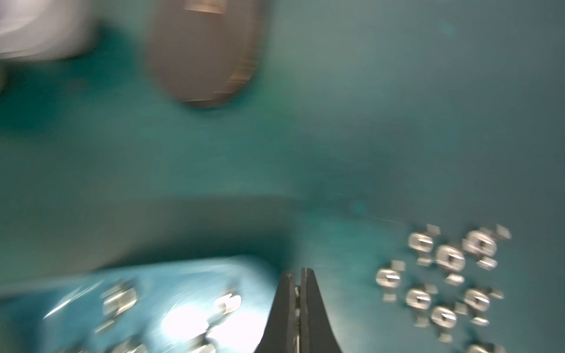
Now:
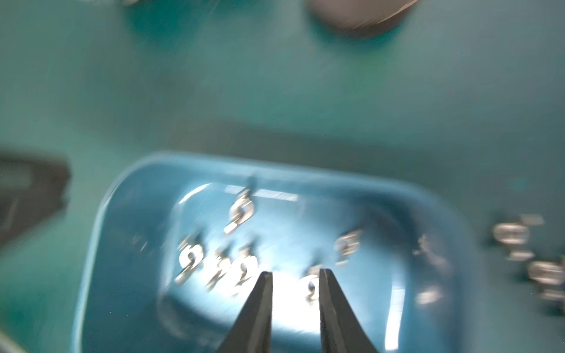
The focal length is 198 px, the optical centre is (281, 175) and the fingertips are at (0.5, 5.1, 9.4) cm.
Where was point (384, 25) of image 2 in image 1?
[236, 92]
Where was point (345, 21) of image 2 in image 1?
[193, 99]
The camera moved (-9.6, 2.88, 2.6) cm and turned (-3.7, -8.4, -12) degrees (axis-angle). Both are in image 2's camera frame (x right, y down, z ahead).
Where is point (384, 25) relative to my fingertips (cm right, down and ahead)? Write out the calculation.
Match in image 1: (236, 92)
Lens distortion: small
Without the rotation = (236, 92) rotated by (3.7, 8.4, 12) degrees = (284, 73)
Shift in x = 284 − 384 = -100 px
Pixels from centre = 284 − 281 = 3 px
Depth = (focal length × move right − pixels from centre × move ahead) / shift = (198 × (-9.6) − 3 × 2.6) / (-100) = (-1900.8 − 7.8) / (-100) = -1908.6 / (-100) = 19.1 cm
Right of the camera ≈ 9.9 cm
Down from the camera ≈ -13.5 cm
From the fingertips = (right, down, depth) − fingertips = (9.9, -13.5, 19.1) − (0.5, 5.1, 9.4) = (9.4, -18.6, 9.7) cm
Would the fingertips close on that exact spot? no
